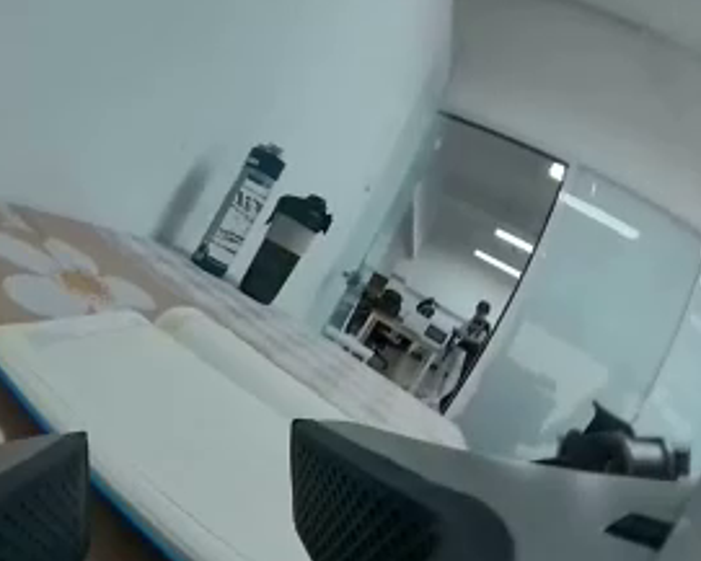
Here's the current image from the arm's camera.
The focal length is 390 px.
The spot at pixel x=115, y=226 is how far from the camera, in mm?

531 mm

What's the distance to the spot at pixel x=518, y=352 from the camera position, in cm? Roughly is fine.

299 cm

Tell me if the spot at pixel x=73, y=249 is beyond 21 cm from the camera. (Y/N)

Y

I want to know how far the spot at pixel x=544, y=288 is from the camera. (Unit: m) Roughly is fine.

2.97 m

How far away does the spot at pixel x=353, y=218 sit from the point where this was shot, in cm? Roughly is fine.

195 cm

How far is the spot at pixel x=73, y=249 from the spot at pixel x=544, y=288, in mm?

3141 mm

